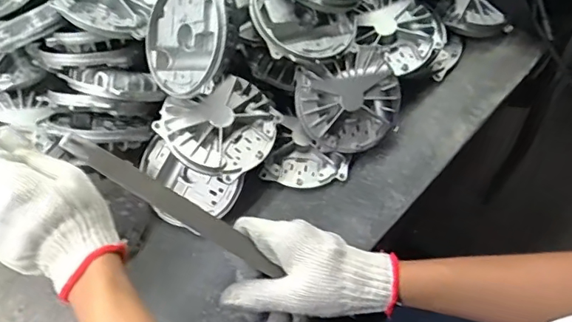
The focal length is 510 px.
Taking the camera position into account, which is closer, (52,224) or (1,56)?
(52,224)

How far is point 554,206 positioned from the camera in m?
1.42

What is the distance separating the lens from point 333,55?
1.633 feet

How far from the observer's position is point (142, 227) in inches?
20.40

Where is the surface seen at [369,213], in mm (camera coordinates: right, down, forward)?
(88, 55, 538)

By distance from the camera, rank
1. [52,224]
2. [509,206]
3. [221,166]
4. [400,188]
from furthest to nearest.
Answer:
[509,206], [400,188], [221,166], [52,224]

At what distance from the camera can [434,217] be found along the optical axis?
1389 millimetres

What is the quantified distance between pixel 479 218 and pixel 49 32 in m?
1.24

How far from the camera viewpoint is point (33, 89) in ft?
1.90

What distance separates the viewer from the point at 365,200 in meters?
0.55

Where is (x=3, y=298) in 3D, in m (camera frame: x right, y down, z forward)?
(-0.289, 0.141, 0.519)

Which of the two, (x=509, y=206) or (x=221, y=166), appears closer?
(x=221, y=166)

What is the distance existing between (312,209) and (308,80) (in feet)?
0.45

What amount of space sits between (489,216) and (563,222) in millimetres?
223

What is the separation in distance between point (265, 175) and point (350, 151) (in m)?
0.10

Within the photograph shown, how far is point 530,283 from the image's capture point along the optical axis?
1.440ft

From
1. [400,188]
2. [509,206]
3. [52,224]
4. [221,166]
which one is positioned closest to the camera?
[52,224]

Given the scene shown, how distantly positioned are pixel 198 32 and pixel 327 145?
175 millimetres

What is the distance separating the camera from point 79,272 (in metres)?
0.42

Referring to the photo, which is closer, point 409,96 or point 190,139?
point 190,139

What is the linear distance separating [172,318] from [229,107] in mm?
214

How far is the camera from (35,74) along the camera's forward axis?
0.56 meters

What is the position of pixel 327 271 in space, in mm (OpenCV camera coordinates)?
(36, 95, 434)
